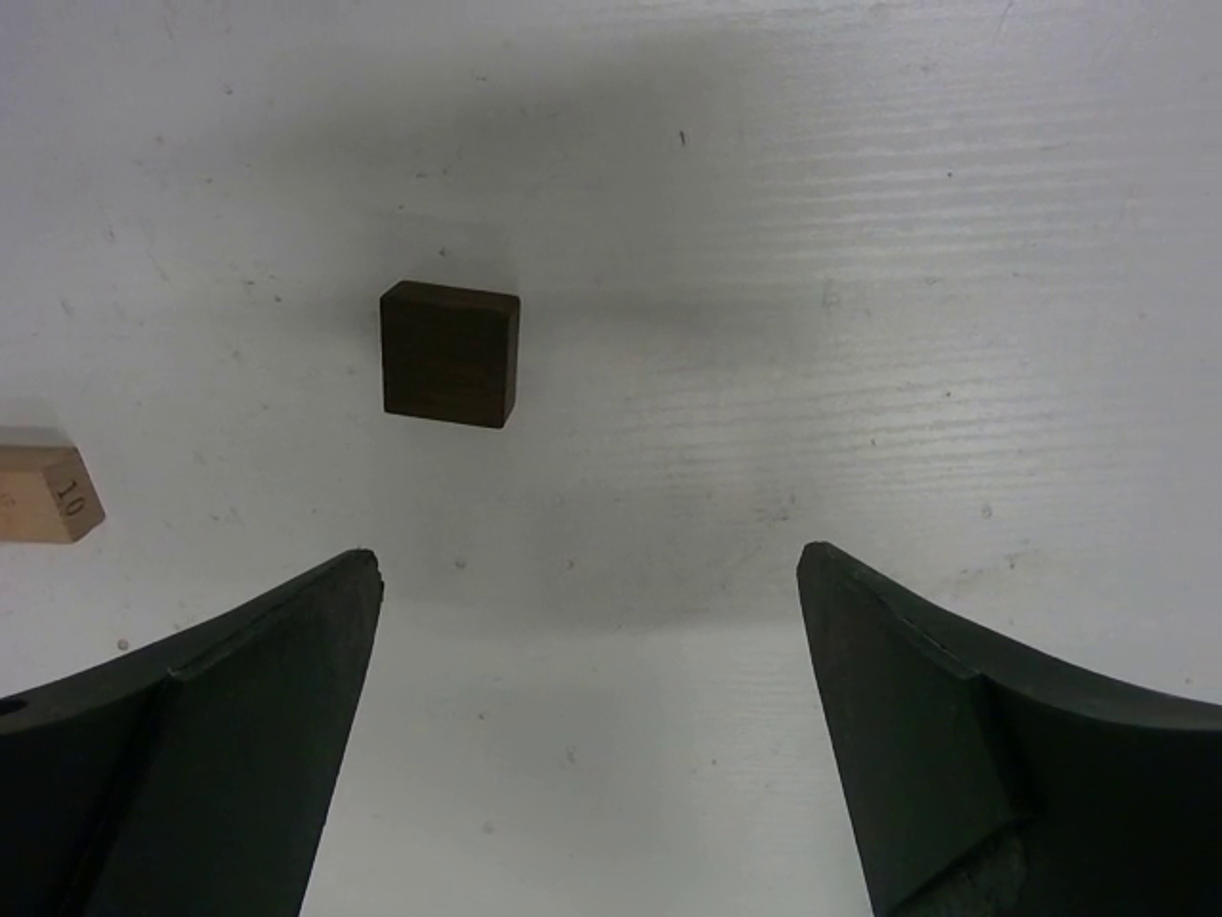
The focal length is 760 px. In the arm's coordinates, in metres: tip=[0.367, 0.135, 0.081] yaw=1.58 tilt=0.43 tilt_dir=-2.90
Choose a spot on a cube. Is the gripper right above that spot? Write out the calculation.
Cube: at (48, 497)
Where the gripper would land: (616, 446)
Gap right in the picture ≈ -0.157 m
Gap up in the picture ≈ -0.016 m
Picture right, in the arm's axes = (cos(yaw), sin(yaw)) = (cos(1.58), sin(1.58)) = (-0.009, 1.000)
Picture up, in the arm's axes = (-sin(yaw), cos(yaw)) = (-1.000, -0.009)
Move = gap right · picture right + gap up · picture up = -0.157 · (-0.009, 1.000) + (-0.016) · (-1.000, -0.009) = (0.017, -0.157) m
New position = tip + move = (0.367, 0.135) + (0.017, -0.157) = (0.384, -0.022) m
Distance to move = √(0.017² + (-0.157)²) = 0.158 m
Lined up (within 0.02 m)? 0.158 ≥ 0.02, so no
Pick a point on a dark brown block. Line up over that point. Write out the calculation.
Dark brown block: at (447, 335)
Where the gripper would land: (616, 446)
Gap right in the picture ≈ -0.037 m
Gap up in the picture ≈ 0.033 m
Picture right, in the arm's axes = (cos(yaw), sin(yaw)) = (cos(1.58), sin(1.58)) = (-0.009, 1.000)
Picture up, in the arm's axes = (-sin(yaw), cos(yaw)) = (-1.000, -0.009)
Move = gap right · picture right + gap up · picture up = -0.037 · (-0.009, 1.000) + 0.033 · (-1.000, -0.009) = (-0.033, -0.037) m
New position = tip + move = (0.367, 0.135) + (-0.033, -0.037) = (0.334, 0.098) m
Distance to move = √((-0.033)² + (-0.037)²) = 0.050 m
Lined up already (within 0.02 m)? 0.050 ≥ 0.02, so no
